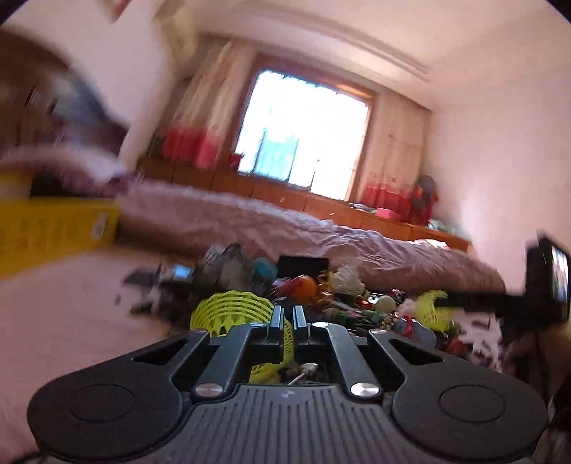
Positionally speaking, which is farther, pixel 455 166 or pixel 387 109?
pixel 387 109

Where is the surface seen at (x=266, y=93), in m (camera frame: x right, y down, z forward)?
(-0.270, -1.884, 2.814)

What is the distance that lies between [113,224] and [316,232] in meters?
0.494

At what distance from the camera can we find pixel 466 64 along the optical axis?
1766mm

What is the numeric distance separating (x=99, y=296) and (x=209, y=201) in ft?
1.493

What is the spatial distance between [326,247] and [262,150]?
261.7 centimetres

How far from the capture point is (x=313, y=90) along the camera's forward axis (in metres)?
2.901

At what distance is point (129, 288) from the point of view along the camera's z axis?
10.76 inches

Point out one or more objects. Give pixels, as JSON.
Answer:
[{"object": "yellow box", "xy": [54, 232]}, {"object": "yellow mesh shuttlecock", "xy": [232, 310]}]

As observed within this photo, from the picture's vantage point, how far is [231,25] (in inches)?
86.33

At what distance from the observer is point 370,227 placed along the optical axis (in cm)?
266.7

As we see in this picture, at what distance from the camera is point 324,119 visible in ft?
9.794

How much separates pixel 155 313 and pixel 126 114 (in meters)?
2.241

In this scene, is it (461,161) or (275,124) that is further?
(275,124)

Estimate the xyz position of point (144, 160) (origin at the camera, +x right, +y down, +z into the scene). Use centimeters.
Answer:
(-141.2, -87.1, 223.3)

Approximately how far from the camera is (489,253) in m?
1.868

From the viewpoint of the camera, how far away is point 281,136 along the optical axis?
2.949 metres
